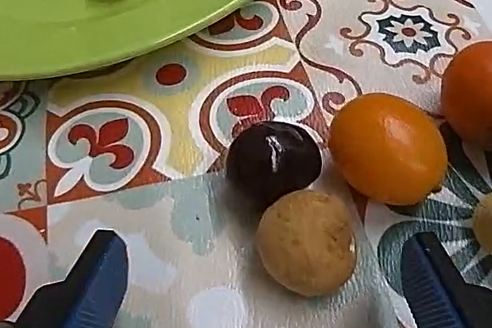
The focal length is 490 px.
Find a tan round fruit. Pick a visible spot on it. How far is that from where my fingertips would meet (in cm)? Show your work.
Where the fingertips would meet: at (263, 239), depth ~ 13.1 cm
Tan round fruit: at (307, 248), depth ~ 12.0 cm
Ahead = object depth - fingertip depth = 12.0 - 13.1 = -1.1 cm
Right of the fingertips ~ 1.1 cm
Down from the fingertips ~ -0.1 cm
Straight-line distance = sqrt(ahead**2 + right**2 + down**2) = sqrt((-1.1)**2 + 1.1**2 + (-0.1)**2) = 1.6 cm
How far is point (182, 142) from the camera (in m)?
0.166
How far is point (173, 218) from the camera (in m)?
0.149
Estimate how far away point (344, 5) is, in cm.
21.0
